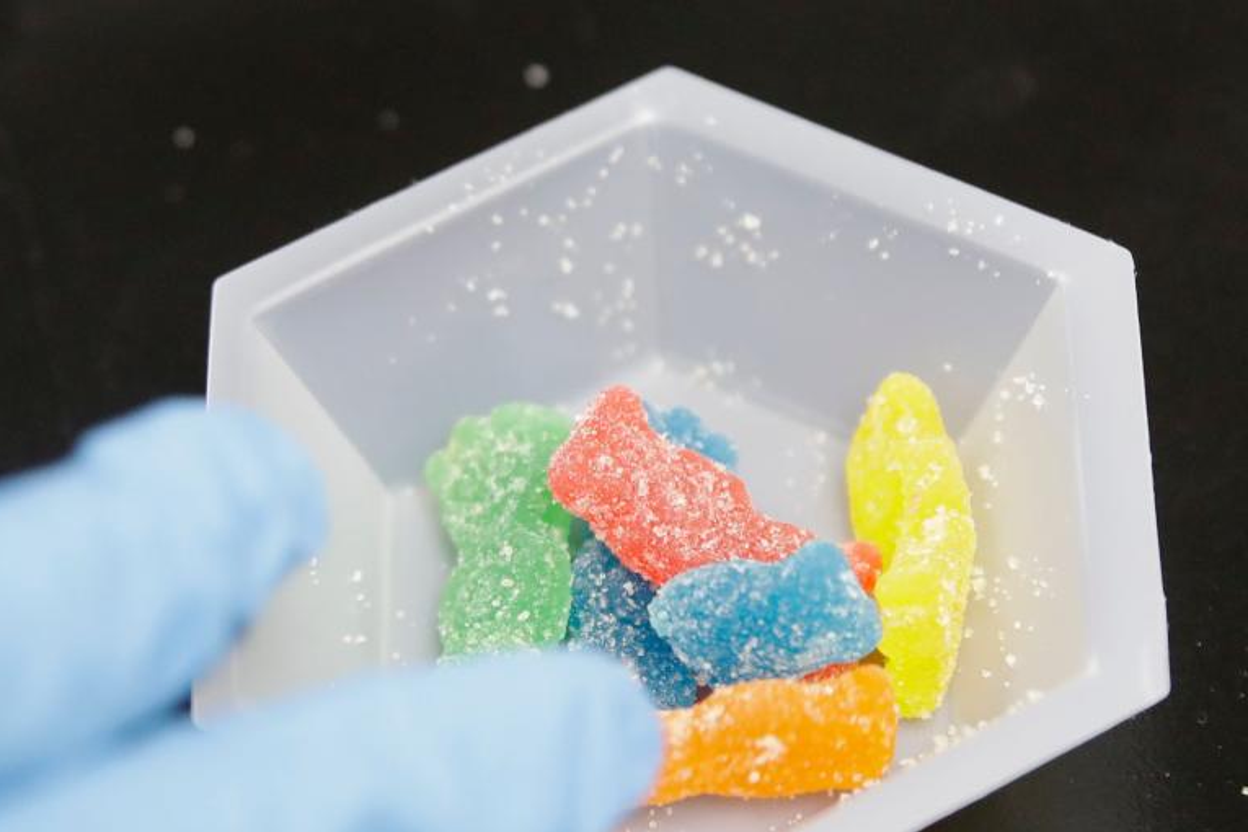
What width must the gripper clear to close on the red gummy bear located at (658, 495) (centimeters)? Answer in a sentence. The width across the red gummy bear located at (658, 495) works out to 1 cm.
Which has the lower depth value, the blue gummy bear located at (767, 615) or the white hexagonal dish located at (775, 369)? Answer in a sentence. When the blue gummy bear located at (767, 615) and the white hexagonal dish located at (775, 369) are compared by distance to the camera, the closer is the blue gummy bear.
